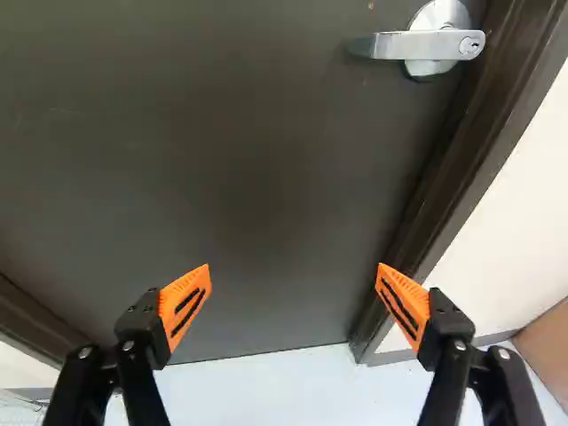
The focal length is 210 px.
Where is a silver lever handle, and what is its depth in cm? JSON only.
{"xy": [440, 44], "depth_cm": 21.4}
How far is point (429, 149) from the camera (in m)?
0.365
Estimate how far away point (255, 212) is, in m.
0.413
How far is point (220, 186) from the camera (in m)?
0.370
